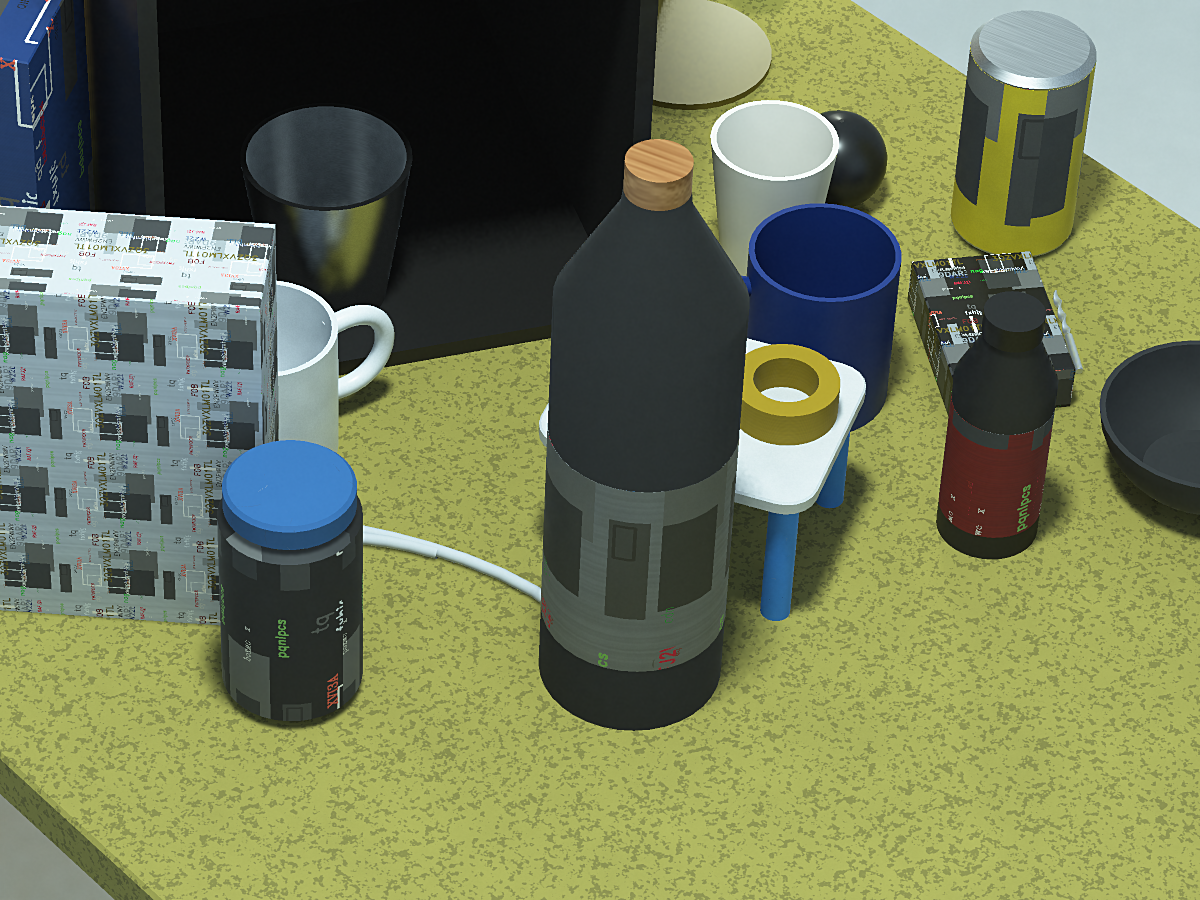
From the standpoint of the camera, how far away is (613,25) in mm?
2201

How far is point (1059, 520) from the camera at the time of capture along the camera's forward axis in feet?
7.184

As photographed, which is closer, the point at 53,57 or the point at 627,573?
the point at 627,573

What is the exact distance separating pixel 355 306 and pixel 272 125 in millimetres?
121

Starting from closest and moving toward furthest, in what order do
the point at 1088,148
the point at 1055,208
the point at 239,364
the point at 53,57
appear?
the point at 239,364 → the point at 53,57 → the point at 1055,208 → the point at 1088,148

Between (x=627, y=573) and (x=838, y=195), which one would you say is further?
(x=838, y=195)

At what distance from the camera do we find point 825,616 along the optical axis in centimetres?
213.3

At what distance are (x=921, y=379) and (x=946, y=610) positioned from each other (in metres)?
0.170

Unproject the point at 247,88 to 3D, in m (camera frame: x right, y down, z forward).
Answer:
(-0.194, -0.199, 2.408)

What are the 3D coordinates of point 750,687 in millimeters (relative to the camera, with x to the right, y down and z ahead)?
(72, 114, 2096)

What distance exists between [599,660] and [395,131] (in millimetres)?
344

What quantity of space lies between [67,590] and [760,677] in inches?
13.23

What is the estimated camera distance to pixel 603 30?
2221mm

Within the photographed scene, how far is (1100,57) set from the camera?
143.47 inches

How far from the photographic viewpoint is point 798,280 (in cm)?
225.3

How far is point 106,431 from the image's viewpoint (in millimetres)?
2031

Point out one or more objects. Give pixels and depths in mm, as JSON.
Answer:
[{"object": "can", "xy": [1022, 133], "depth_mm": 2277}, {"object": "bottle", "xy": [642, 455], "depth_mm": 1952}]

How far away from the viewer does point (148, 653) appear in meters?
2.098
